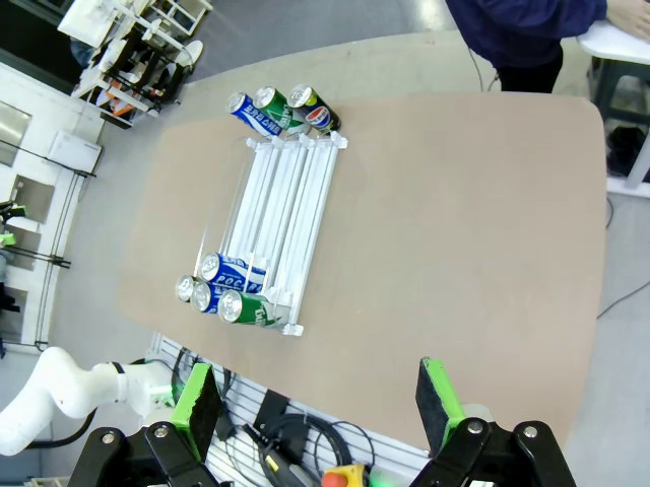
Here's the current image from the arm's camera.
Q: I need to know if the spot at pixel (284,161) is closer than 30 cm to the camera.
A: no
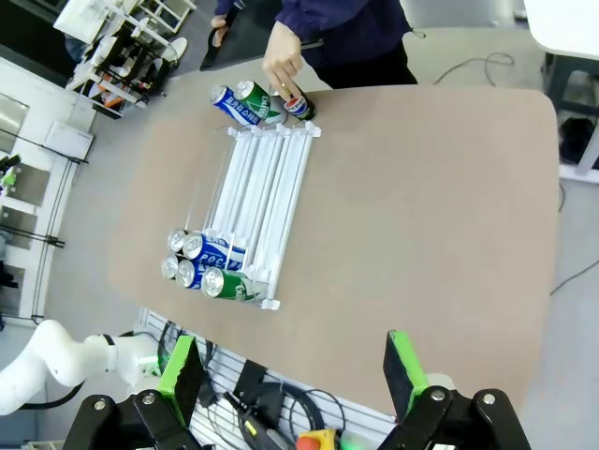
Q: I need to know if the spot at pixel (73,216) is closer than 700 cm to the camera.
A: yes
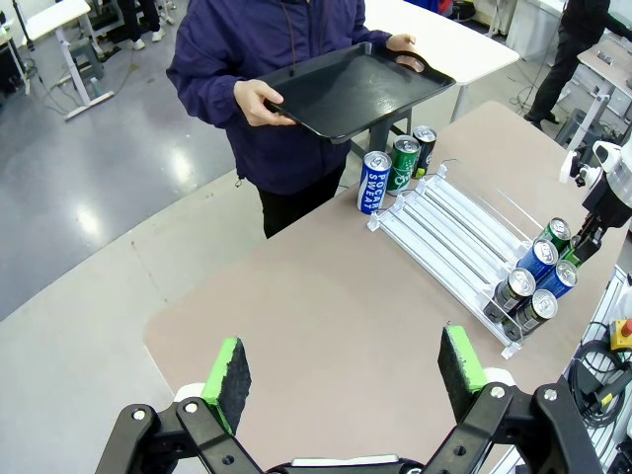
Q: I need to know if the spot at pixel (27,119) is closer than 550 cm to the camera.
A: yes
